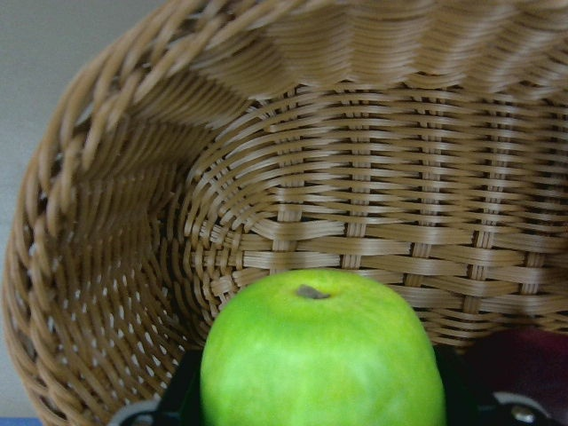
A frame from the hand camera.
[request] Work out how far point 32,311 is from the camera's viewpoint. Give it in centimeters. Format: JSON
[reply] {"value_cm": 13.5}
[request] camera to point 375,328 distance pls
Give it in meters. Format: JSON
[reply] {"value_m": 0.128}
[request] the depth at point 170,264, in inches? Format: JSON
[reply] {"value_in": 7.8}
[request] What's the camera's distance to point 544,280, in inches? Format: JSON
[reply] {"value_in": 8.4}
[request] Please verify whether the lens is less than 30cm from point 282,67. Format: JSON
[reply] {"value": true}
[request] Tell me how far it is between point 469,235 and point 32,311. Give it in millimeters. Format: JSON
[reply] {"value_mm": 188}
